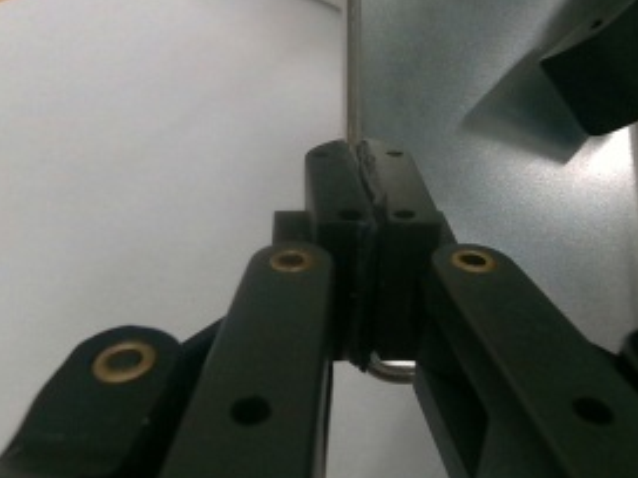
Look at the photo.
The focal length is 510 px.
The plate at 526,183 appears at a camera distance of one hundred thirty-eight millimetres.
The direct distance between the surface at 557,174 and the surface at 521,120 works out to nineteen millimetres.
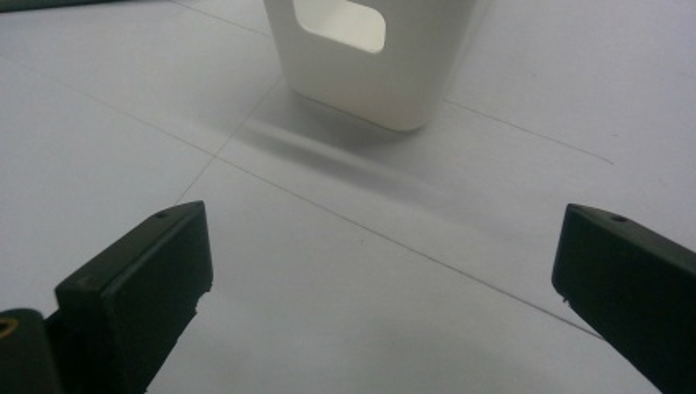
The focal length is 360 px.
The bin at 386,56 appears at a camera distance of one hundred forty-six millimetres.
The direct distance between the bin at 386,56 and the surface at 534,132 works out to one hundred three millimetres.
